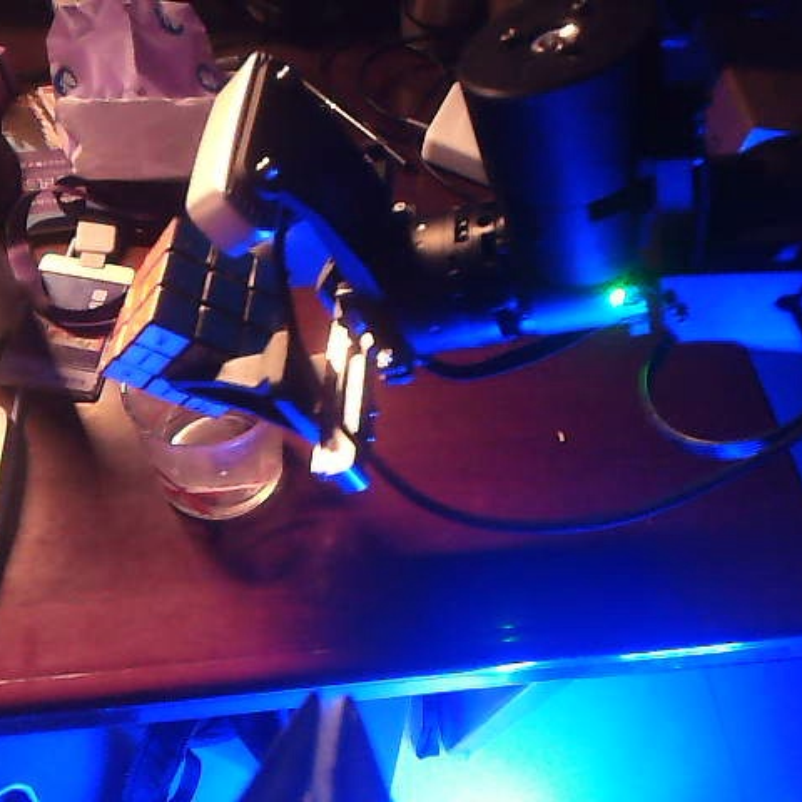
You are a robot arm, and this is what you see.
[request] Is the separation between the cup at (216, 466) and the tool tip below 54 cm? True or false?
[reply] true
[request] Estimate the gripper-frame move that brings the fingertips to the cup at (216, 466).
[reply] 9.1 cm to the left, then 14.2 cm down, then 26.4 cm forward
